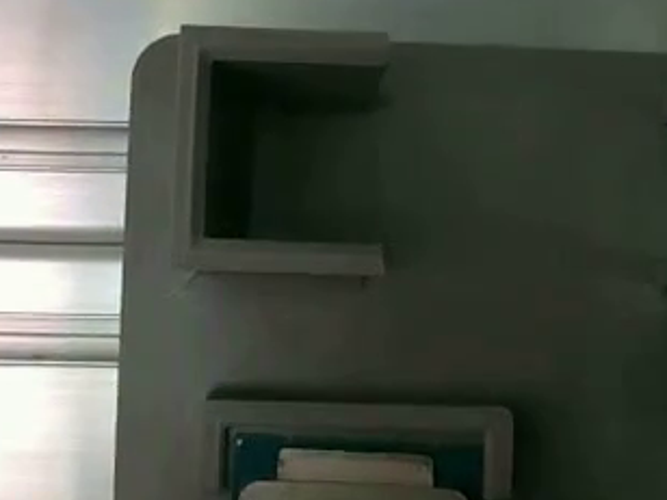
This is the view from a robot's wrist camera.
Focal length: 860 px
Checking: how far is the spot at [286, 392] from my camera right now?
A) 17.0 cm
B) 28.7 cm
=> A)
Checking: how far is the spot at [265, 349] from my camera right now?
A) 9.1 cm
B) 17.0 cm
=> B)
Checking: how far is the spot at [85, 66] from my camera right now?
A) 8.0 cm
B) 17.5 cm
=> B)
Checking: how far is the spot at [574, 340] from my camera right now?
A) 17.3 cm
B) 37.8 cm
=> A)
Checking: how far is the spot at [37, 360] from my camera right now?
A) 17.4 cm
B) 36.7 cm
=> A)
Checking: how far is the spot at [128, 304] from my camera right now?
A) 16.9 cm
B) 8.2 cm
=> A)
